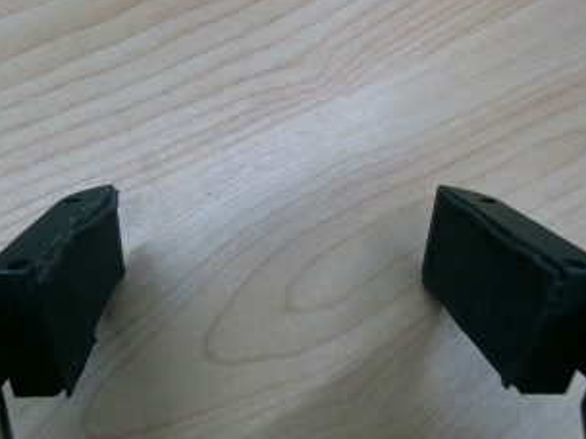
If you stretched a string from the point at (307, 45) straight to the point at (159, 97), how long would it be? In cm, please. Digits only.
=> 5.2
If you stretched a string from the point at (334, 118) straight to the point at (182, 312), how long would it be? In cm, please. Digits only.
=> 7.2
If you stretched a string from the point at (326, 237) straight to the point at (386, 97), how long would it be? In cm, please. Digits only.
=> 5.2
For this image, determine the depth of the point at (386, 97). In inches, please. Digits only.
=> 5.3
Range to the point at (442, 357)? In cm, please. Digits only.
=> 10.2
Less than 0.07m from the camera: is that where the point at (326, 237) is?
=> No.
